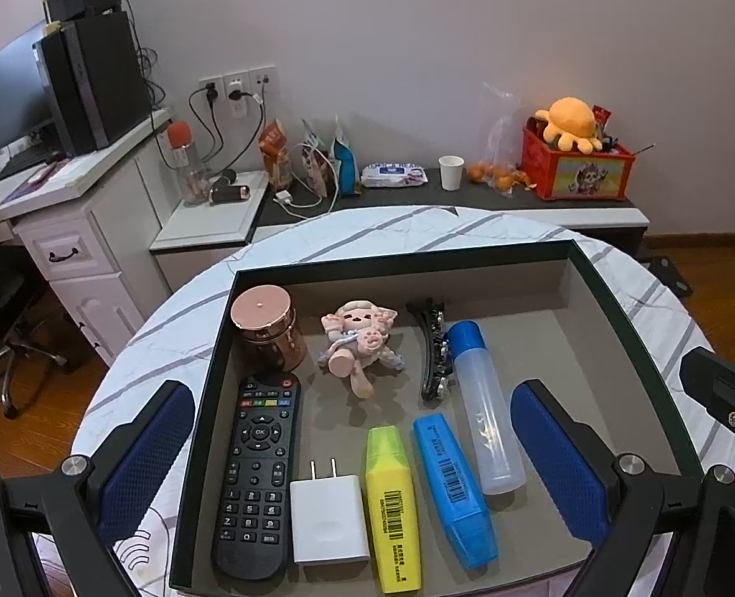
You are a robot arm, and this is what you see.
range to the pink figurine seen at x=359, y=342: 233mm
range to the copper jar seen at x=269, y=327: 251mm
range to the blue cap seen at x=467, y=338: 264mm
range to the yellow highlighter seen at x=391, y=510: 188mm
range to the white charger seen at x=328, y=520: 180mm
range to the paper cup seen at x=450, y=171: 1043mm
